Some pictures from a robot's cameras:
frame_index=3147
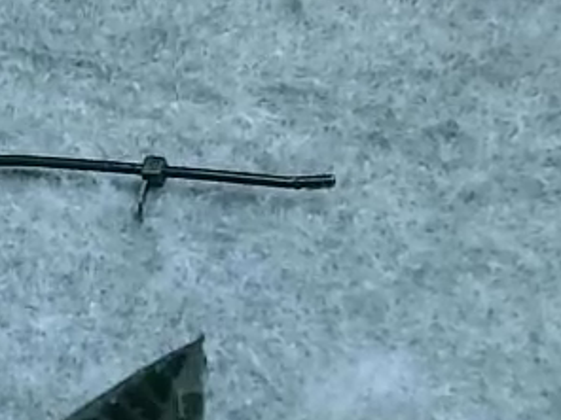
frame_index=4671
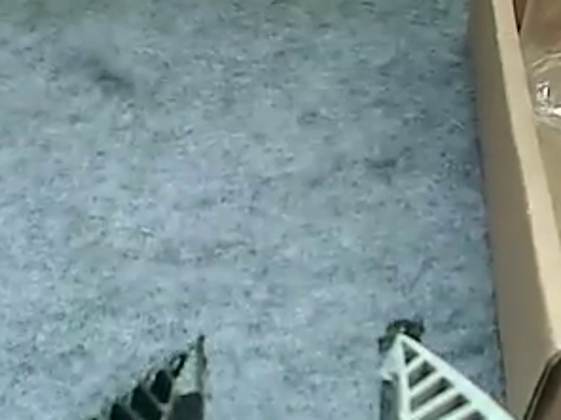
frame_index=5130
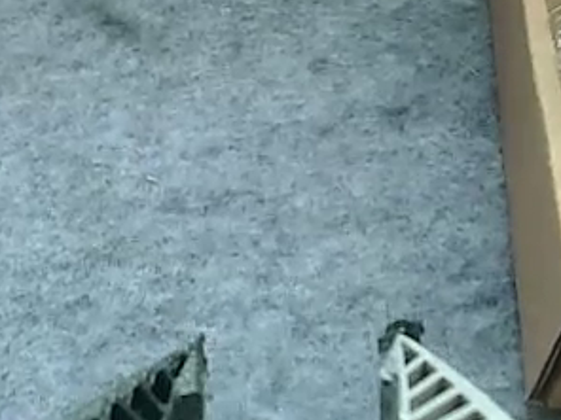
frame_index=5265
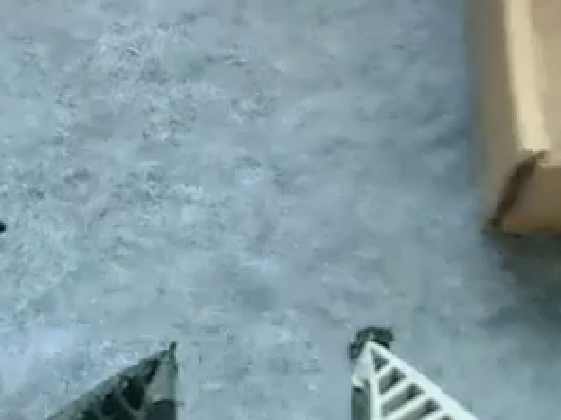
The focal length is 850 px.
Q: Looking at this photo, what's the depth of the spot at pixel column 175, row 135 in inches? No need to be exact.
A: ~9 inches
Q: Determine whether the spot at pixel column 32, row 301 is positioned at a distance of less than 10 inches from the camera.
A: yes
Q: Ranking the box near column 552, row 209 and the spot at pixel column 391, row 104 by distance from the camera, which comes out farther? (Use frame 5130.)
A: the spot at pixel column 391, row 104
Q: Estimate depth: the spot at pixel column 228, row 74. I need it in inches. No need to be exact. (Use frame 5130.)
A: ~10 inches
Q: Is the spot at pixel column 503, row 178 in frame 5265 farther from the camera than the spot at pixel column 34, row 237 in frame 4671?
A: no
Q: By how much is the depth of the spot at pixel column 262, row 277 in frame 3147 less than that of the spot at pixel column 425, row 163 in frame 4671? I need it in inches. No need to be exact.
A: 4 inches
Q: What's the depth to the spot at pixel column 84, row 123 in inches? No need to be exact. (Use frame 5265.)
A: ~9 inches
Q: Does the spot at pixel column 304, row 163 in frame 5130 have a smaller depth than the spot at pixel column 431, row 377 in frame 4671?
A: no
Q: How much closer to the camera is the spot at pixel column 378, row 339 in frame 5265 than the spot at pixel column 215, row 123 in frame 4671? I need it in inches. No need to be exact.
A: 2 inches
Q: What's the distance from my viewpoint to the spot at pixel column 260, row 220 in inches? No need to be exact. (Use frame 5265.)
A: ~9 inches
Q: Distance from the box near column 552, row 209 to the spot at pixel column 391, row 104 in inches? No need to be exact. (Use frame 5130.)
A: ~3 inches
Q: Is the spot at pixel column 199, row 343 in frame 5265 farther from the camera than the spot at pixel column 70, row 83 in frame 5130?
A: no
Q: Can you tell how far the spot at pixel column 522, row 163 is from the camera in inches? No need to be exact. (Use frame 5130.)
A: ~8 inches
